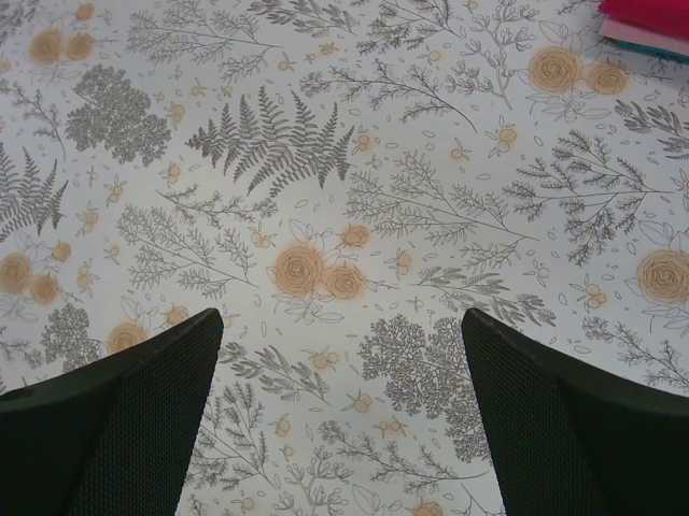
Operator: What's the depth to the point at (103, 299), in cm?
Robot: 38.8
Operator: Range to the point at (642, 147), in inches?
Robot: 12.6
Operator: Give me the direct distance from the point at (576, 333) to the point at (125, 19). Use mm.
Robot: 506
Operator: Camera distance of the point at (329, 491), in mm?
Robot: 331
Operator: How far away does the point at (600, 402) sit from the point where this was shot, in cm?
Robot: 7.0
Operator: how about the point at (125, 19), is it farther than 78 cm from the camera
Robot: No.
